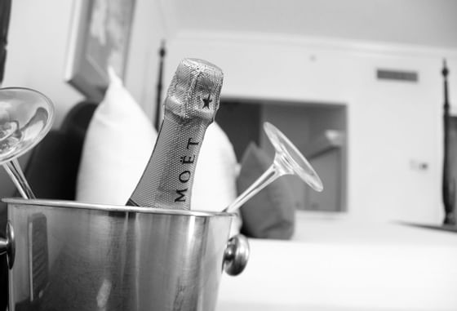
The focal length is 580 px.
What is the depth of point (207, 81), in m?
0.450
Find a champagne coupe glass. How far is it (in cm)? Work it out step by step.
Location: (280, 167)
Edge pixels: (224, 211), (299, 152)
Size in pixels = √((299 − 224)² + (211 − 152)²) = 95 px
Actual size ≈ 9.1 cm
Depth = focal length × actual size / size in pixels = 580 × 9.1 / 95 = 55.6 cm
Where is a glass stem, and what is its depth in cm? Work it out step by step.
Location: (255, 188)
Edge pixels: (227, 211), (276, 169)
Size in pixels = √((276 − 227)² + (211 − 169)²) = 65 px
Actual size ≈ 6.2 cm
Depth = focal length × actual size / size in pixels = 580 × 6.2 / 65 = 55.3 cm
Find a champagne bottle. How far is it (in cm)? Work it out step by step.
Location: (179, 137)
Edge pixels: (157, 206), (204, 60)
Size in pixels = √((204 − 157)² + (206 − 60)²) = 153 px
Actual size ≈ 12.4 cm
Depth = focal length × actual size / size in pixels = 580 × 12.4 / 153 = 47.0 cm
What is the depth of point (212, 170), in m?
1.138
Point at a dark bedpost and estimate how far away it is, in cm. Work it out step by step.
Location: (446, 161)
Edge pixels: (445, 59), (451, 224)
Size in pixels = √((451 − 445)² + (224 − 59)²) = 165 px
Actual size ≈ 74.8 cm
Depth = focal length × actual size / size in pixels = 580 × 74.8 / 165 = 262.9 cm
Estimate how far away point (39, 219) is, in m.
0.461
